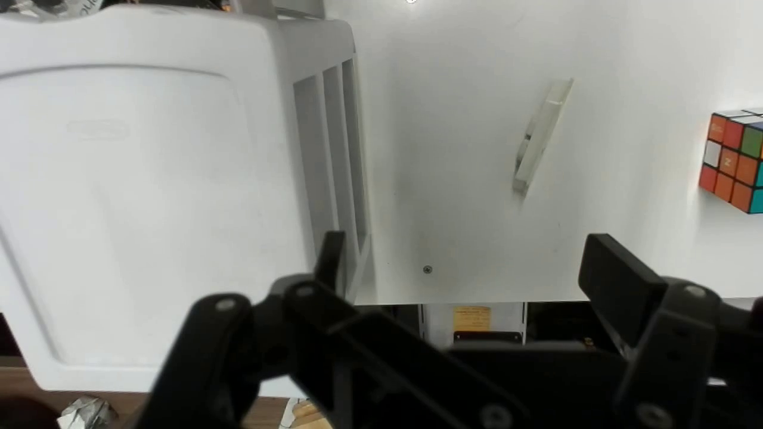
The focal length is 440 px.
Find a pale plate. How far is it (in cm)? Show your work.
Location: (543, 138)
Endpoints: (513, 191), (560, 80)
Size in the image = √((560 − 513)² + (191 − 80)²) = 121 px
Physical size ≈ 9.2 cm
Depth = focal length × physical size / size in the image = 440 × 9.2 / 121 = 33.5 cm
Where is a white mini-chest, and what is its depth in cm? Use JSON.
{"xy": [149, 208], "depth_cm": 20.5}
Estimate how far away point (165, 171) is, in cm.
19.6
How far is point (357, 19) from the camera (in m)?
0.320
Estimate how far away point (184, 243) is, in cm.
21.1
